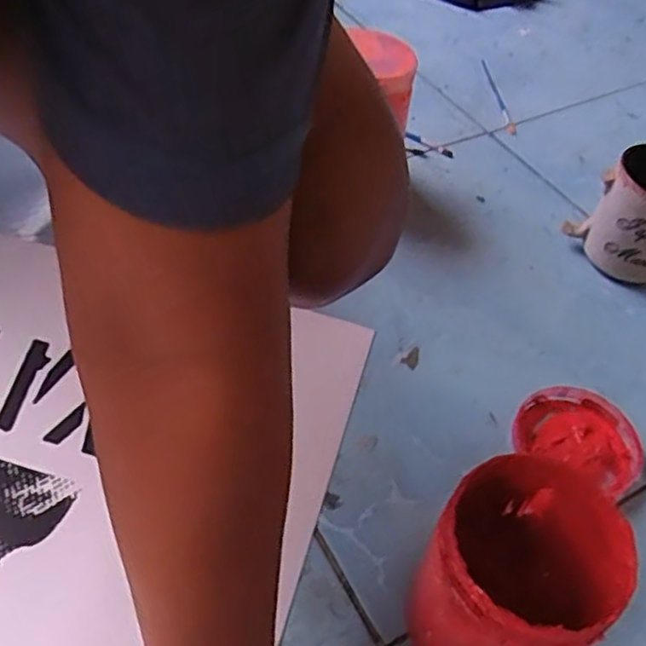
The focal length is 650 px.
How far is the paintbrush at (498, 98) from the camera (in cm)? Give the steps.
Opposite edges: (484, 60), (513, 135)
True size across the view ≈ 9.9 cm
Size in the image = √((513 - 484)² + (135 - 60)²) = 80 px
Depth = focal length × true size / size in the image = 650 × 9.9 / 80 = 80.4 cm
